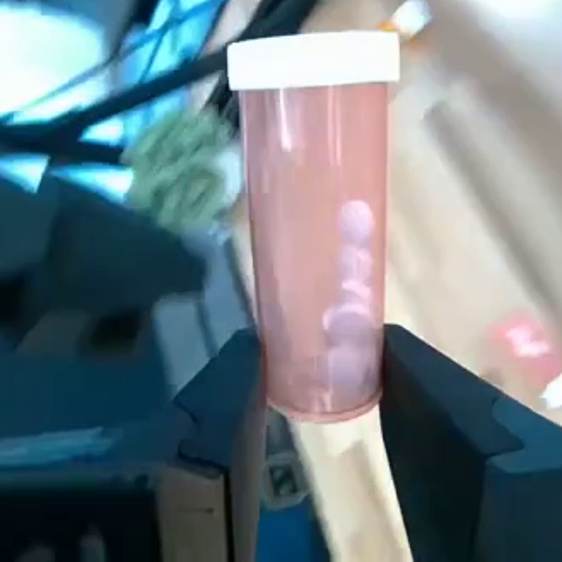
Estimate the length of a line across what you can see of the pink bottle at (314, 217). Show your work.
Real size: about 6.4 cm
Opposite edges: (314, 35), (314, 419)
Size in pixels = 419 - 35 = 384 px
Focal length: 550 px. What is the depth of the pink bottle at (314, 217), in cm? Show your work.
Distance = focal length * real size / size in pixels = 550 * 6.4 / 384 = 9.2 cm
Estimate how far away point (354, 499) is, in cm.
51.6
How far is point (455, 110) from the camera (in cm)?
44.3
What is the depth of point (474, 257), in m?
0.422
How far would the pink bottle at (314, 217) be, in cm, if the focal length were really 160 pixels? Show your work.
Distance = focal length * real size / size in pixels = 160 * 6.4 / 384 = 2.7 cm
